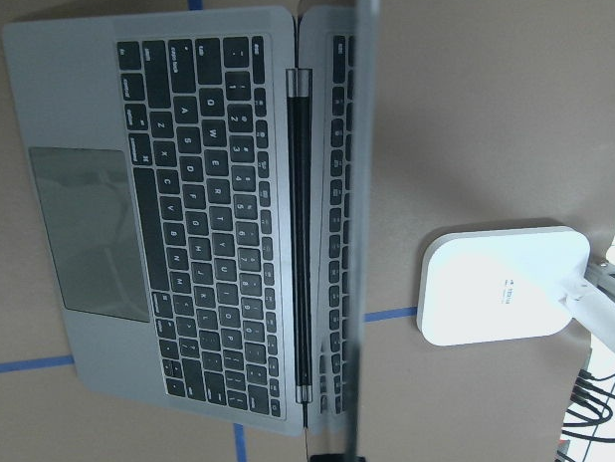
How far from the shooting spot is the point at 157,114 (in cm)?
30.1

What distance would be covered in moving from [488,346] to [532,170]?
197 mm

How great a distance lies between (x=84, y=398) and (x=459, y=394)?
1.302 feet

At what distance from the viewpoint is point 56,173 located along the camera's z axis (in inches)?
13.35

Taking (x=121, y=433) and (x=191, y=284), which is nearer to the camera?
(x=191, y=284)

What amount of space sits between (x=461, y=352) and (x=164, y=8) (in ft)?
1.423

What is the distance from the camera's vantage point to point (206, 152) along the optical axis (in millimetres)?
302

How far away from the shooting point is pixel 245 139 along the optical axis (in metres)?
0.292

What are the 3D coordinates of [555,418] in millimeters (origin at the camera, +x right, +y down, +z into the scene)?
(308, 233, 570)

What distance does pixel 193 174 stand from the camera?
1.018 ft

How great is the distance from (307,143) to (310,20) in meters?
0.070

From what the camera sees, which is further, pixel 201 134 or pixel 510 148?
pixel 510 148

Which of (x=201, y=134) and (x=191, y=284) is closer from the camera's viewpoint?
(x=201, y=134)

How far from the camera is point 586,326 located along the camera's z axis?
420 millimetres

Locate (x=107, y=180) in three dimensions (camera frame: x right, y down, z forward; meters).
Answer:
(-0.143, -0.036, 0.331)

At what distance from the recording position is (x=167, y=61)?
288 mm

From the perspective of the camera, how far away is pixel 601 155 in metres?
0.446

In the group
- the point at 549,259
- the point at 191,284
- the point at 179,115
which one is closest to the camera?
the point at 179,115

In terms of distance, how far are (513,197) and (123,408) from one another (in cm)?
42.9

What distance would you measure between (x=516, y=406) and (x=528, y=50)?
401 mm

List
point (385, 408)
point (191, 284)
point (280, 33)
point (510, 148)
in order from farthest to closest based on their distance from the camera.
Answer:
point (385, 408) → point (510, 148) → point (191, 284) → point (280, 33)

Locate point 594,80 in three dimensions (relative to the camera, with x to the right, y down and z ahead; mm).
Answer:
(258, -136, 415)

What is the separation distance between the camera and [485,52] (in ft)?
1.269
